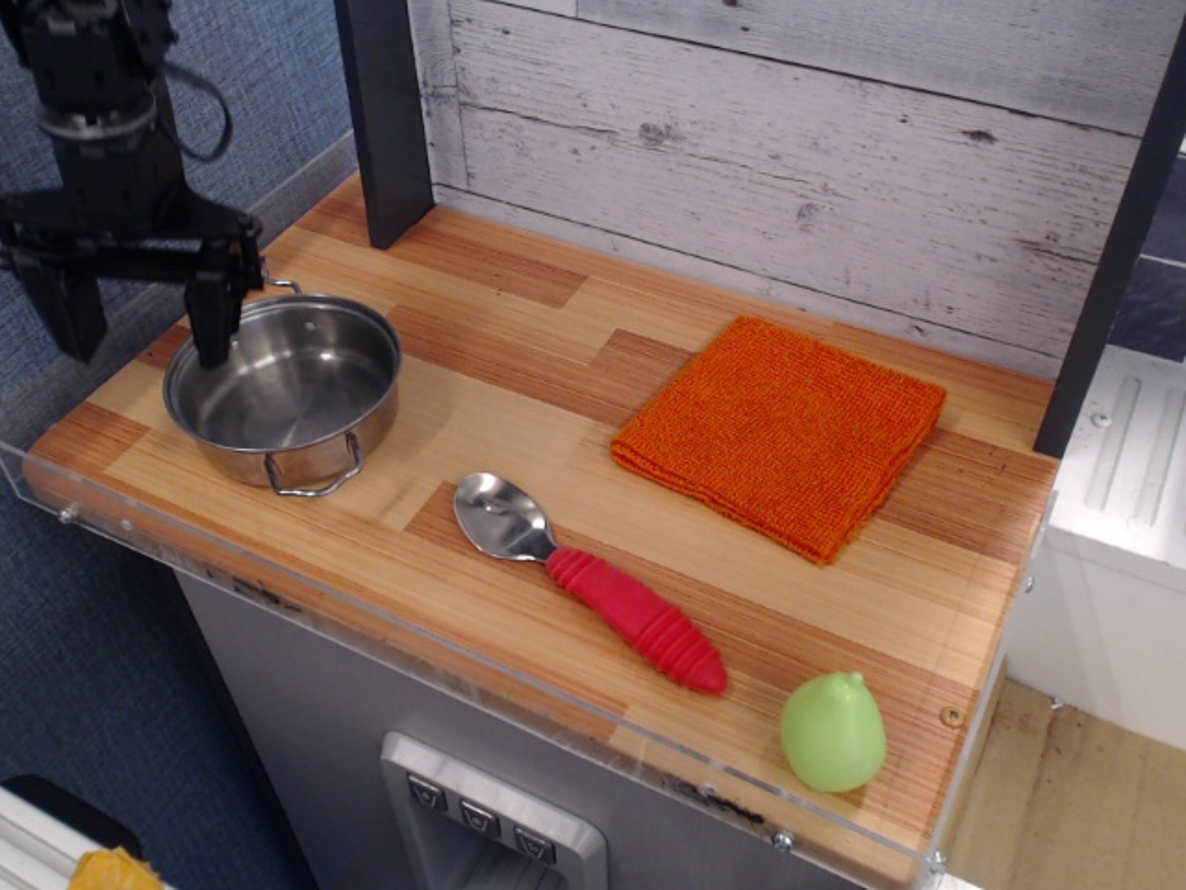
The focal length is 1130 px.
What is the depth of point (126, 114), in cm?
38.6
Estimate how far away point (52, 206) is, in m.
0.42
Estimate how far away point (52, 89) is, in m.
0.38
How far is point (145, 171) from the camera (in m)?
0.41
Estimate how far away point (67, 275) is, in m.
0.43
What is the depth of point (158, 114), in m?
0.42
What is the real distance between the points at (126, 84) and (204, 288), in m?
0.08
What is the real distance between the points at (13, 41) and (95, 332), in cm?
13.2
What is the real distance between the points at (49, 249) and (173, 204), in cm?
5.0
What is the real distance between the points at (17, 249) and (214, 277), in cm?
7.8
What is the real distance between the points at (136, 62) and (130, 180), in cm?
4.2
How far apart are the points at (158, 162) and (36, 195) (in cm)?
5.2
